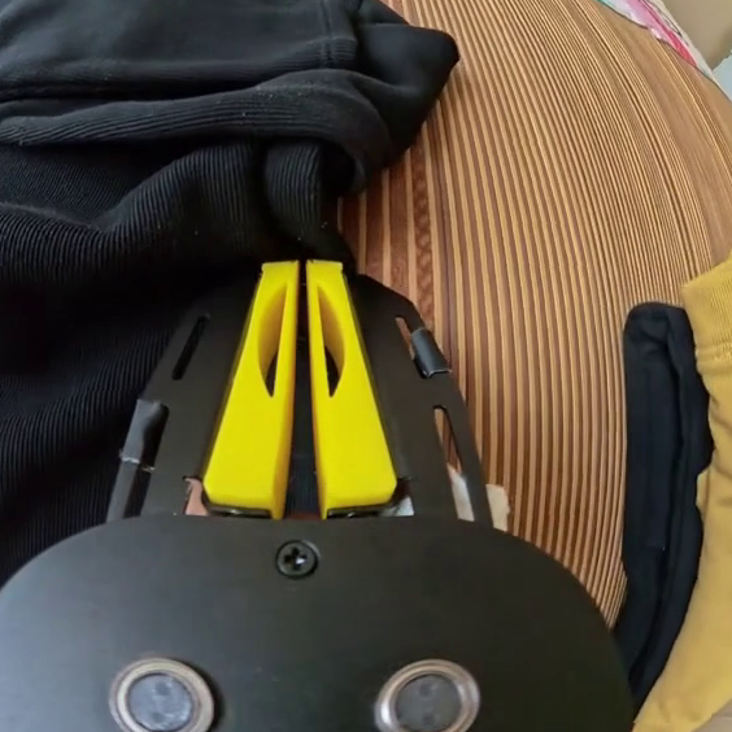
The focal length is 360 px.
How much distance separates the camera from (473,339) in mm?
236

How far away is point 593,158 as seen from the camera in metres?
0.311

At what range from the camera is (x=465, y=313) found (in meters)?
0.235

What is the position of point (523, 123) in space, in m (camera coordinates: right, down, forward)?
(0.163, -0.217, 0.285)

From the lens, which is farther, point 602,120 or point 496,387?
point 602,120

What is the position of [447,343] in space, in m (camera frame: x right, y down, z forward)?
(0.051, -0.013, 0.229)

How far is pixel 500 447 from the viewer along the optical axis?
0.234 m

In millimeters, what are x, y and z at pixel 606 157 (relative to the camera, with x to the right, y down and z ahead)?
(283, -209, 322)

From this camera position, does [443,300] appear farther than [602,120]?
No

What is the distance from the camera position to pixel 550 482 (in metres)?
0.244

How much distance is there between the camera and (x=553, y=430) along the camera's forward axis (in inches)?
9.78

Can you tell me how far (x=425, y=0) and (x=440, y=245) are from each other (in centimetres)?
33.5

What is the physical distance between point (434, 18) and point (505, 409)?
15.74 inches

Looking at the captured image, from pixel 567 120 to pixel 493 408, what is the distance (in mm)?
320

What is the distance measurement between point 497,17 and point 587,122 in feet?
0.598

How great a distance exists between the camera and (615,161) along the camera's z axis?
0.329m

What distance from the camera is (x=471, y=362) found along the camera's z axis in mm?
233

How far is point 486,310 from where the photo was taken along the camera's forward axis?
0.241 meters

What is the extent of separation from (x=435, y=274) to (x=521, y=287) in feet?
0.235

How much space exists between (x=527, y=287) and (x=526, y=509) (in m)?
0.153
